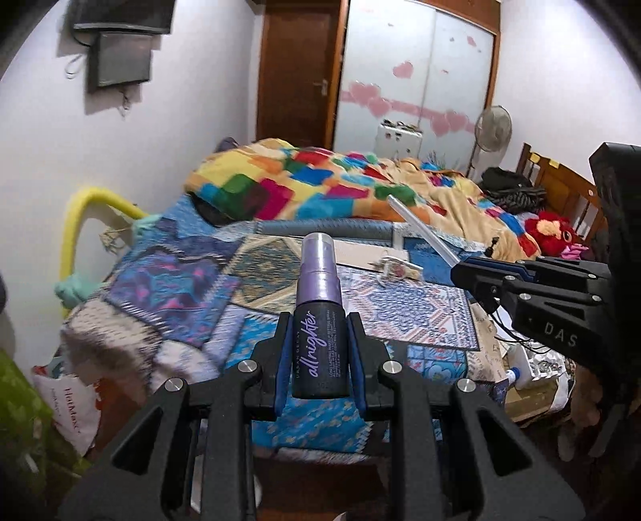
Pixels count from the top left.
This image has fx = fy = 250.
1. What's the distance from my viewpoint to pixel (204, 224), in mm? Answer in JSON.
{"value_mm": 748}
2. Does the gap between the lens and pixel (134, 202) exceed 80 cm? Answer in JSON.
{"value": true}
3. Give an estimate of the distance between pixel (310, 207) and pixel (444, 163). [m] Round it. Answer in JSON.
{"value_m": 2.02}
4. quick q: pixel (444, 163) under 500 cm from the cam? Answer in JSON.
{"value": true}
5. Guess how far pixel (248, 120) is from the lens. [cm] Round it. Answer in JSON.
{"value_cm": 252}
